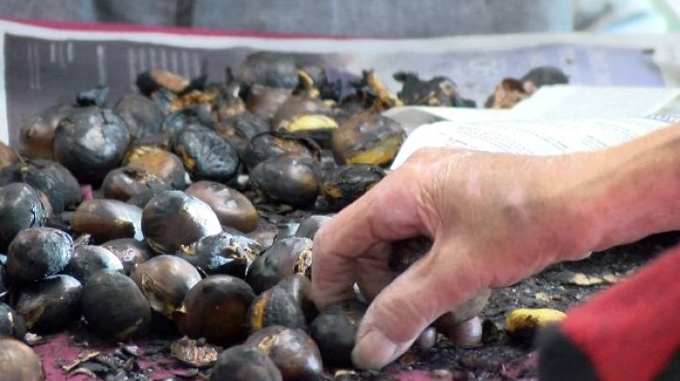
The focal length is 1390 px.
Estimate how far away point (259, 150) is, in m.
0.79
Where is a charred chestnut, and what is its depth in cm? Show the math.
Location: (216, 309)
Opposite edges: (180, 331), (251, 289)
Size in pixels = √((251 - 180)² + (331 - 289)²) = 82 px
Physical size ≈ 3.3 cm
Depth = focal length · physical size / size in pixels = 1390 · 3.3 / 82 = 55.9 cm
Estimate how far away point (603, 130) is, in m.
0.77
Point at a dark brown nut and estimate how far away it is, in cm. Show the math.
Location: (221, 254)
Opposite edges: (175, 255), (259, 254)
Size in pixels = √((259 - 175)² + (255 - 254)²) = 84 px
Physical size ≈ 3.6 cm
Depth = focal length · physical size / size in pixels = 1390 · 3.6 / 84 = 59.6 cm
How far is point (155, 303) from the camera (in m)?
0.57
